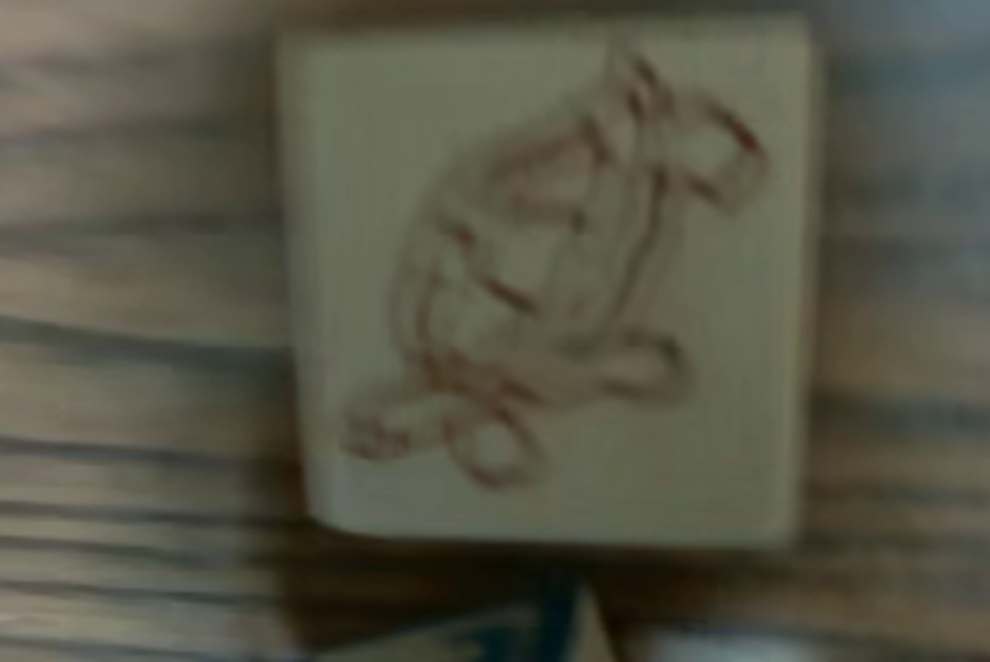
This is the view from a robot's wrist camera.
What width must the gripper clear to close on the block at <550, 173> in meters?
0.030 meters

